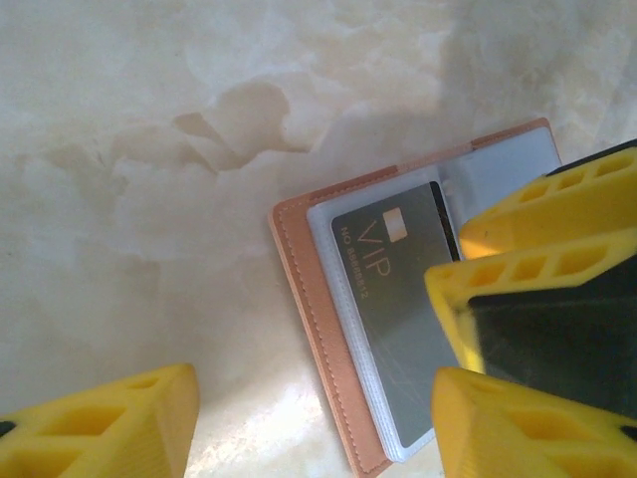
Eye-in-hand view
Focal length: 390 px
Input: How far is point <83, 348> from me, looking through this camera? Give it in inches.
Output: 4.2 inches
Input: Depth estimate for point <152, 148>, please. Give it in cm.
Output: 11.8 centimetres
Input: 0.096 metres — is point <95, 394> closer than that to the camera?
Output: yes
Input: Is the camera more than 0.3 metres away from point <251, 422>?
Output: no
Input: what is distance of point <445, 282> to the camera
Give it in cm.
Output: 11.5 centimetres
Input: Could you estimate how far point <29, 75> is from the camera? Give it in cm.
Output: 10.5 centimetres
